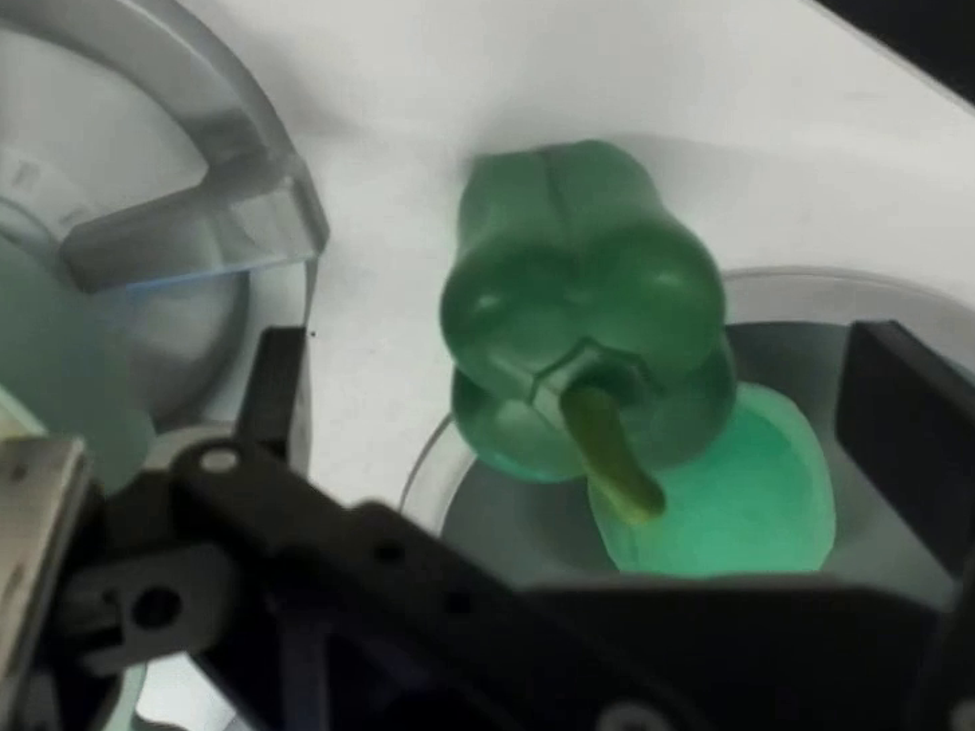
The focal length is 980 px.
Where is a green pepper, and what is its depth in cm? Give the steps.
Pixel: (581, 301)
Edge pixels: (452, 353), (724, 317)
Size in the image = √((724 − 452)² + (353 − 317)²) = 274 px
Physical size ≈ 4.1 cm
Depth = focal length × physical size ÷ size in the image = 980 × 4.1 ÷ 274 = 14.7 cm
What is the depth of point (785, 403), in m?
0.246
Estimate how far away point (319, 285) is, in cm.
20.5
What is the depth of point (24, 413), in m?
0.139
